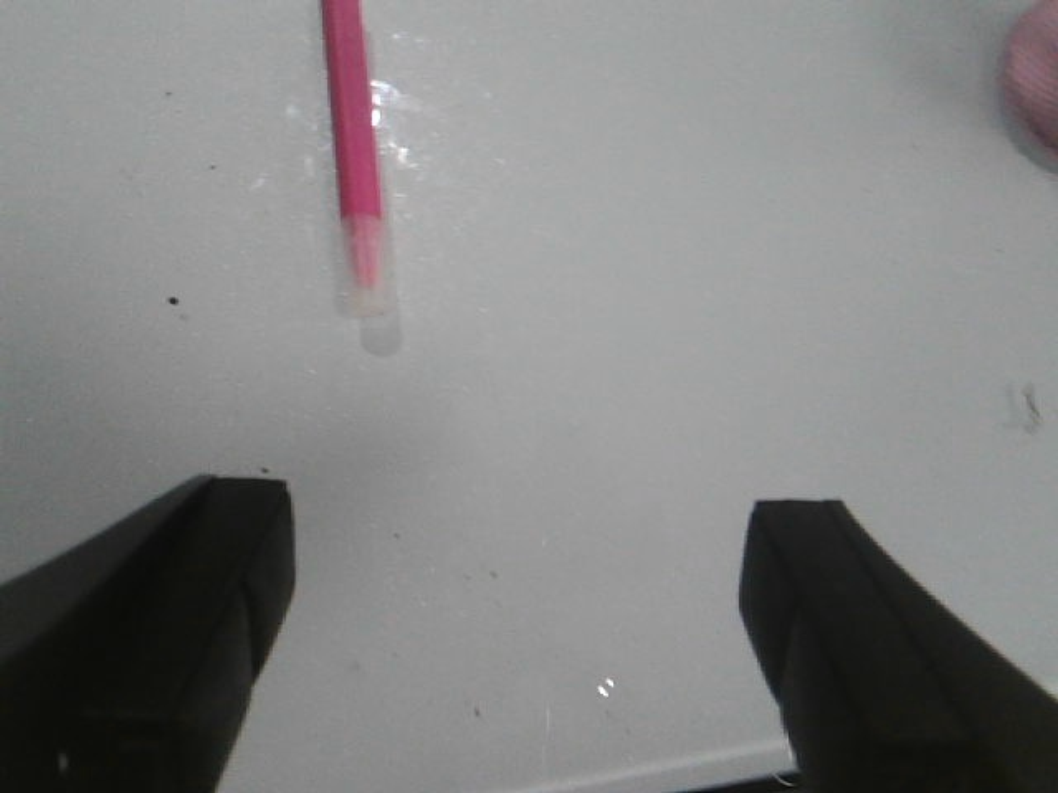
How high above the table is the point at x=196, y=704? It's 21.1 centimeters up.
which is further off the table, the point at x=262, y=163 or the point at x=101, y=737 It's the point at x=101, y=737.
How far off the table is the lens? It's 29.3 centimeters up.
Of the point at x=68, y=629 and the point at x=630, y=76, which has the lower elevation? The point at x=630, y=76 is lower.
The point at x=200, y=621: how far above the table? Its height is 20.6 centimeters.
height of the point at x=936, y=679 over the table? It's 21.3 centimeters up.
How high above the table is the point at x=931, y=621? Its height is 20.7 centimeters.
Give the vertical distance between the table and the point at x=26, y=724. Its height is 21.9 centimeters.
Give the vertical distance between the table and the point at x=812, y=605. Its height is 20.4 centimeters.
